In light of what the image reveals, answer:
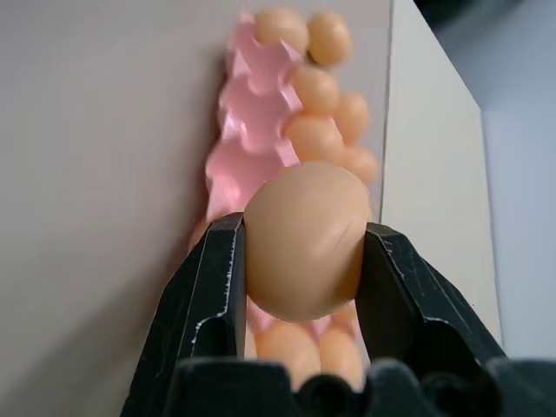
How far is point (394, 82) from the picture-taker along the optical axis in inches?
17.71

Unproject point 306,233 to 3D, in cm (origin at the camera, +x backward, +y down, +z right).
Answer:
(-8.3, 0.6, 0.8)

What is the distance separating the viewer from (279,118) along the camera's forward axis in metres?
0.222

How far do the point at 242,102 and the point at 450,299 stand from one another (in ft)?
0.607

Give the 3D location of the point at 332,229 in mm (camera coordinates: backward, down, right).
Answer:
(-83, 5, 14)

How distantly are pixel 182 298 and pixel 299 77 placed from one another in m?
0.207

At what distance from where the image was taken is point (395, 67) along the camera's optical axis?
467 mm

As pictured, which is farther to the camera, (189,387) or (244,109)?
(244,109)

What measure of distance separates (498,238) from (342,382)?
684mm

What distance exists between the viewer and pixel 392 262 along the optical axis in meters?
0.072

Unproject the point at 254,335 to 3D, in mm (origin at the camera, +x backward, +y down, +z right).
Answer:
(-171, 64, -10)

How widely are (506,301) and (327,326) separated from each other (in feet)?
1.679

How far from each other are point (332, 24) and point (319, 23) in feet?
0.038

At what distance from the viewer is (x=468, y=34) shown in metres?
0.849

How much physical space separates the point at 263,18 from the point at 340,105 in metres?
0.084

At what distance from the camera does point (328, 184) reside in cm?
9.2

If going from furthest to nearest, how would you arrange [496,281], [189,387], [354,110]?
[496,281] → [354,110] → [189,387]

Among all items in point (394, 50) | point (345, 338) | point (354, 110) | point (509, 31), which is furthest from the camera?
point (509, 31)

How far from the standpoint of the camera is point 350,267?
3.33 inches

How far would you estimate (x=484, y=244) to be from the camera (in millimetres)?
587

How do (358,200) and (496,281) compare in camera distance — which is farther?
(496,281)

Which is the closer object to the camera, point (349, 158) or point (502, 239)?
point (349, 158)

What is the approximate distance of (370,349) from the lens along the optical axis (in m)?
0.079
